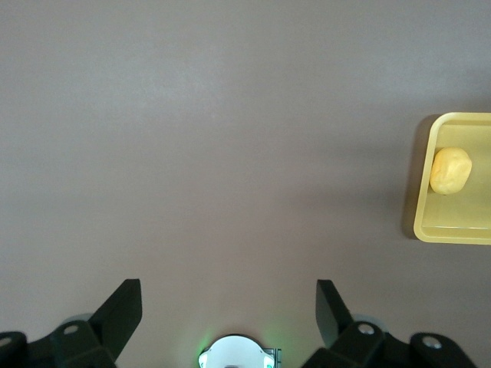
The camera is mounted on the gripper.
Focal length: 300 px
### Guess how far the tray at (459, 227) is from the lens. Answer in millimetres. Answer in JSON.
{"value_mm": 615}

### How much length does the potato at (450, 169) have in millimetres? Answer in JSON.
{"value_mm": 91}

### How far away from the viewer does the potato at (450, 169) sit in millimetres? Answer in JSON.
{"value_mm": 545}

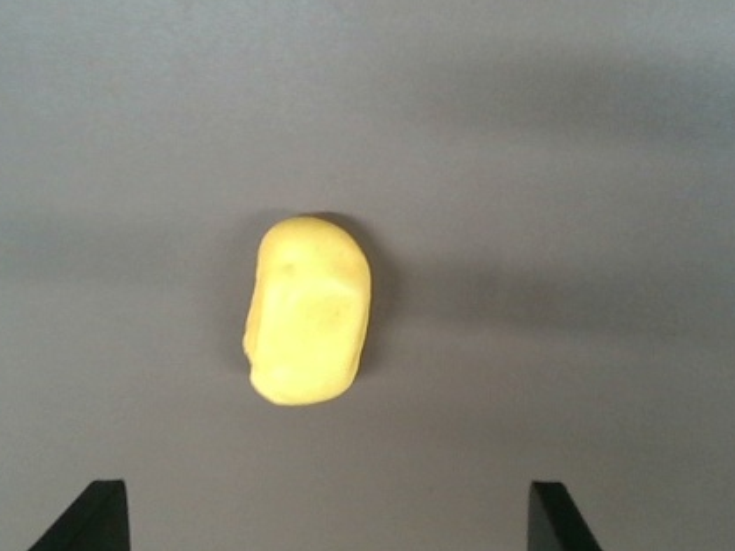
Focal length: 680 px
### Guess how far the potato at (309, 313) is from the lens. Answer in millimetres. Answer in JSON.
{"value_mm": 297}

